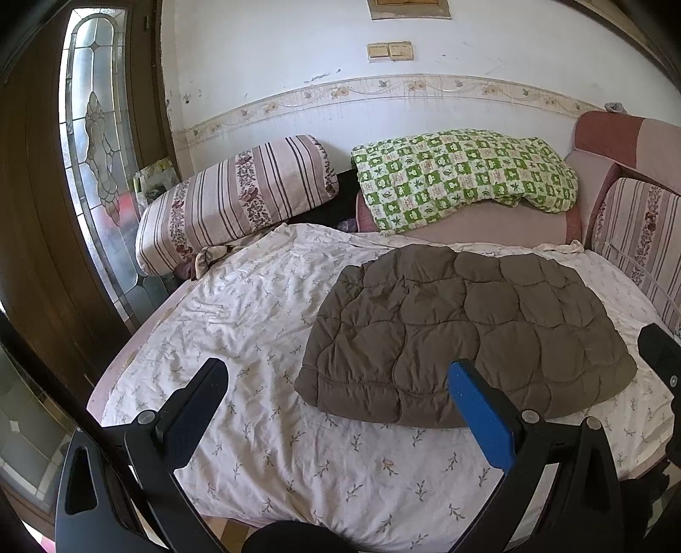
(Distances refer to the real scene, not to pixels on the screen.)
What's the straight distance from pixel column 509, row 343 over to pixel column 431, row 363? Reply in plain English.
Approximately 0.111 metres.
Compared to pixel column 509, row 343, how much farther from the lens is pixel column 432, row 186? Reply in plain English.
Approximately 0.380 metres.
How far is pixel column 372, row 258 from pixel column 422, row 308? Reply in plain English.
Estimated: 0.384 metres.
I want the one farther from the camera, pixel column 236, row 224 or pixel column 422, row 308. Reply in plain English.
It's pixel column 236, row 224.
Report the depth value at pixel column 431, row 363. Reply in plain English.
Maybe 0.287 metres.
